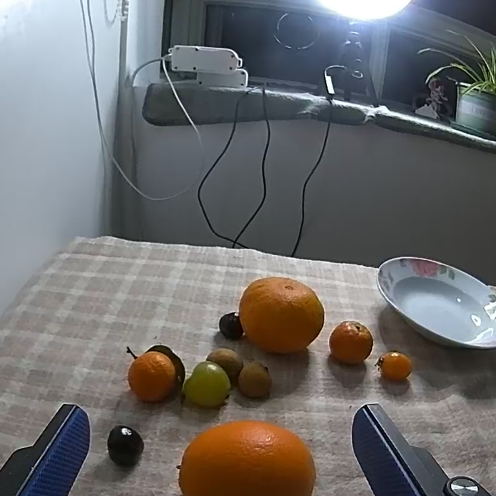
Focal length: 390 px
(1) In a horizontally flipped, selfie-style version of this photo, is the kumquat on the left or right?
Solution: Left
(2) Shifting the green grape at column 207, row 383 which way, left or right in the camera view, would widen the horizontal gap between it and the dark cherry at column 125, row 445?
Solution: Right
(3) In which direction, leftward or rightward from the camera, would a sideways sweep of the kumquat bring it into contact with the small mandarin at column 153, row 377?
Solution: Leftward
(4) Splitting the image with a vertical line between the dark cherry at column 125, row 445 and the green grape at column 207, row 383, is the dark cherry at column 125, row 445 in the left or right part?
Solution: Left
(5) Would the kumquat lead if the large orange at column 248, row 475 and the kumquat got reeled in toward the camera together?
Solution: No
(6) If the photo were cut vertically halfway between the small mandarin at column 153, row 377 and the large orange at column 248, row 475, would the small mandarin at column 153, row 377 be on the left or right piece?
Solution: Left
